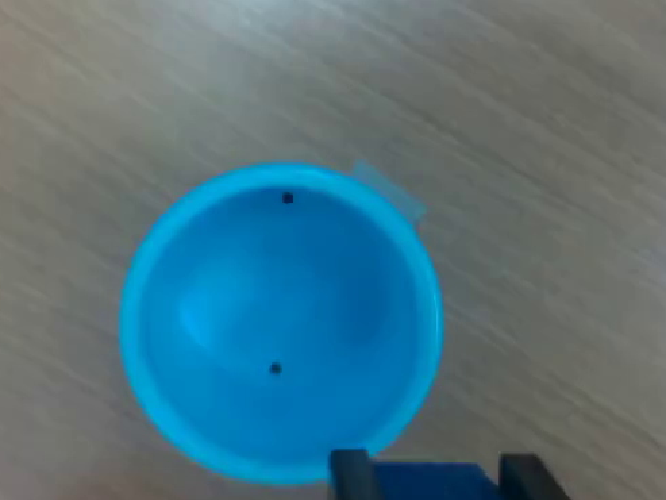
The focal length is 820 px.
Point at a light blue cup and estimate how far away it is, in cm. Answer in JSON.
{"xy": [281, 320], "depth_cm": 32.2}
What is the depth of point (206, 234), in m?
0.311
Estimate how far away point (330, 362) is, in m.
0.321
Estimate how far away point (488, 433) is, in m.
0.331
